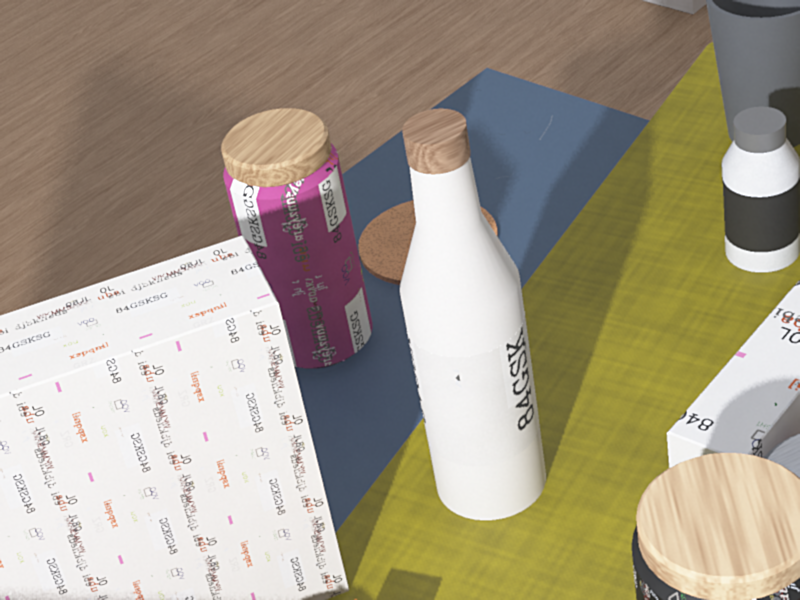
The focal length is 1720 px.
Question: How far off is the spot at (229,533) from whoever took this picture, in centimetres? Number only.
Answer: 84.3

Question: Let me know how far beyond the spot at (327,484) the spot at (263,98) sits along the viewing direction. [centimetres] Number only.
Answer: 179.2

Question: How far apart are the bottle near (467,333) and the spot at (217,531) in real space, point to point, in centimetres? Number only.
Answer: 15.5

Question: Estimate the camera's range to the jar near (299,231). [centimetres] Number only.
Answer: 97.0

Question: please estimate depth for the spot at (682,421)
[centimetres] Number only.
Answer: 89.6

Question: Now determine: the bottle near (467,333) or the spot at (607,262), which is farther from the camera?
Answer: spot at (607,262)

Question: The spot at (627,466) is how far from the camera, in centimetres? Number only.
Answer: 93.6

